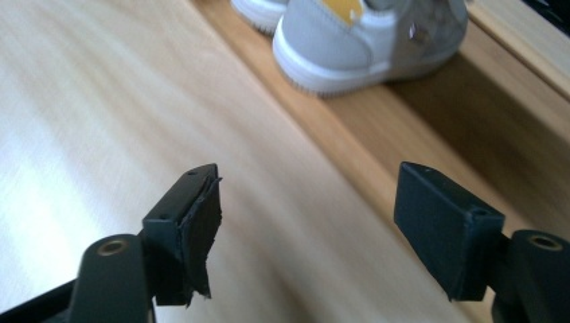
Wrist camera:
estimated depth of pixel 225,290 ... 14.3 centimetres
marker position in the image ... no marker in view
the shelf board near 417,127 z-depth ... 20.5 centimetres
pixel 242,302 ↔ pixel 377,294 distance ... 7.1 centimetres
